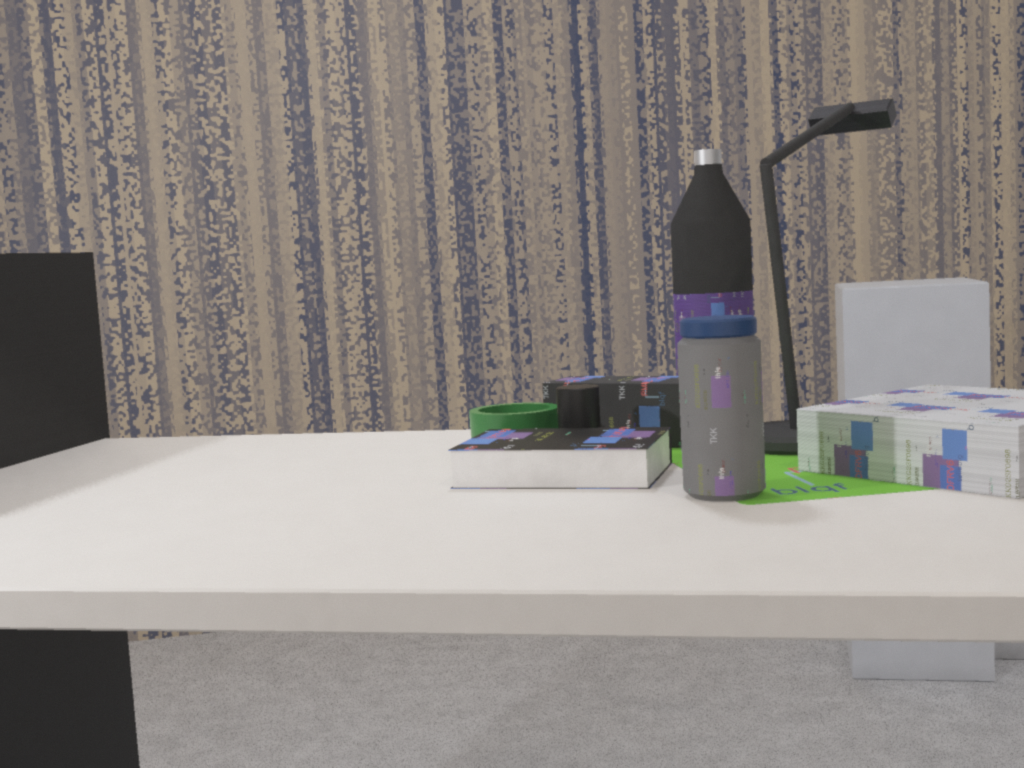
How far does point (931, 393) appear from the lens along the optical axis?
1.138m

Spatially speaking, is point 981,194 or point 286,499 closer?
point 286,499

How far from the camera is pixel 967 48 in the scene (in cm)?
374.8

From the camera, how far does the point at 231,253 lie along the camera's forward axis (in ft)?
11.099

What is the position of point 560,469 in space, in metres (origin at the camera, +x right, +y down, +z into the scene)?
(0.043, 0.076, 1.070)

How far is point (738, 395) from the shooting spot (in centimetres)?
96.3

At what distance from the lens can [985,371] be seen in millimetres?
2677

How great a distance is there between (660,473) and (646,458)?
0.230 feet

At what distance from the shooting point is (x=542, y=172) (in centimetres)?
352.9

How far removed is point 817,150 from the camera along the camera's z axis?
3685mm

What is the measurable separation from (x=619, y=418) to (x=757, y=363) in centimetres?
32.3

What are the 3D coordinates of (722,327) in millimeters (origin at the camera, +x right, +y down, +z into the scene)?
(167, -45, 959)

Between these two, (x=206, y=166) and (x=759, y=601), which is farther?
(x=206, y=166)

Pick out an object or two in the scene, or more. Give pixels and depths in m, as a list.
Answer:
- jar [721,408]: 0.964 m
- book [563,458]: 1.068 m

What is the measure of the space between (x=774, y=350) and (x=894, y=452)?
2.756 meters

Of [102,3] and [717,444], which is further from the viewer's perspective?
[102,3]

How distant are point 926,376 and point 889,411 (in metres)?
1.775

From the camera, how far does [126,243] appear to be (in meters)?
3.327
